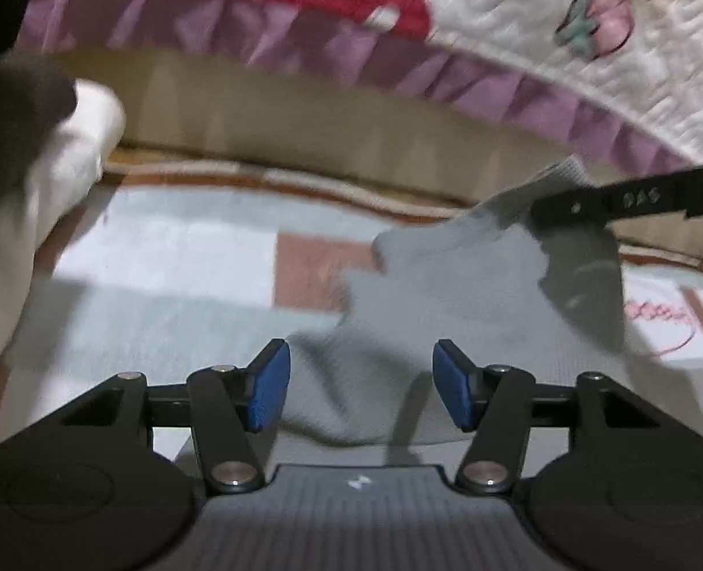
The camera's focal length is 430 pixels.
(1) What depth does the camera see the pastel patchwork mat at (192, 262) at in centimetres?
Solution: 25.1 centimetres
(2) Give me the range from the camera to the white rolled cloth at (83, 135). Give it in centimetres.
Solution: 21.2 centimetres
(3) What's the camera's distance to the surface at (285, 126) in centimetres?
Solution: 32.1 centimetres
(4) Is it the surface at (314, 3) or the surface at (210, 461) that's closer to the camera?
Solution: The surface at (210, 461)
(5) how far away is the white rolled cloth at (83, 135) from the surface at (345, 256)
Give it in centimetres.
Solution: 19.2 centimetres
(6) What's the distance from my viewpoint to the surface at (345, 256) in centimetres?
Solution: 29.0 centimetres
